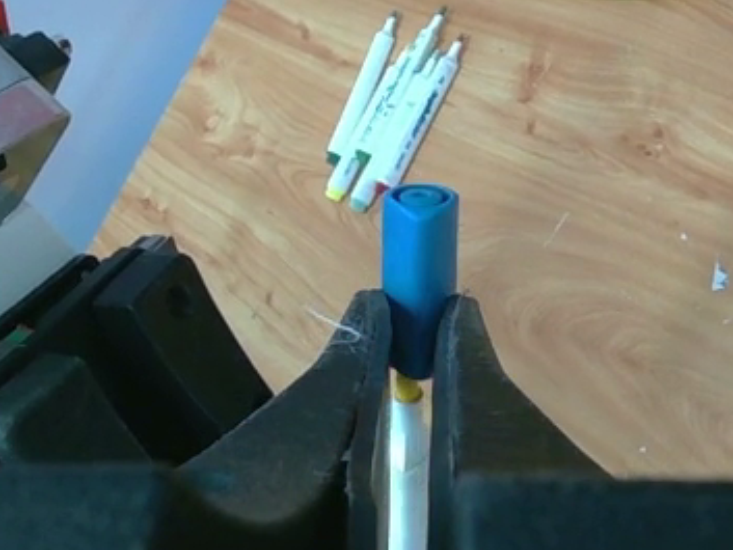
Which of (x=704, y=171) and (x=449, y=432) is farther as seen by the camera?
(x=704, y=171)

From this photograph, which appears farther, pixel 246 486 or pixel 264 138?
pixel 264 138

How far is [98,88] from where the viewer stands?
28.36 inches

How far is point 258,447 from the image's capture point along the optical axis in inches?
3.44

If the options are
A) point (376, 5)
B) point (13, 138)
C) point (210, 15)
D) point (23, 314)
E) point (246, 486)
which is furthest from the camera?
point (210, 15)

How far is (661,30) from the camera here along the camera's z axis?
1.495 feet

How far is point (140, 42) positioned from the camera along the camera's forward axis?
0.722 metres

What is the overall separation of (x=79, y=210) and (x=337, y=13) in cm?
28.0

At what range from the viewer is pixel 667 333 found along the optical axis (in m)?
0.412

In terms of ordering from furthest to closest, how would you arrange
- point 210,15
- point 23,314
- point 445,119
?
point 210,15 → point 445,119 → point 23,314

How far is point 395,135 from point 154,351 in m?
0.373

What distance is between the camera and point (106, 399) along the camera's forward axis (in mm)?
181

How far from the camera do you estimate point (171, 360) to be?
0.640ft

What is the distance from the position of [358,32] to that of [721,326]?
1.091ft

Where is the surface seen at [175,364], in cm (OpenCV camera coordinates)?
(-3.9, 1.8, 19.6)

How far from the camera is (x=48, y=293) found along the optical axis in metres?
0.201

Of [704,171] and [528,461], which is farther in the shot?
[704,171]

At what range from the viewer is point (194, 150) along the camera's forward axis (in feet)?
2.269

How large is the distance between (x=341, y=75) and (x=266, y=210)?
10.5cm

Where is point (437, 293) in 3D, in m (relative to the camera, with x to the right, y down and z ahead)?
(0.011, 0.003, 0.138)

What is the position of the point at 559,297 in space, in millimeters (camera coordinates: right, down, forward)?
(100, 11, 455)

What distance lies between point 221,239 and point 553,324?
0.277 meters

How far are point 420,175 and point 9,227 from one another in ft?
1.194
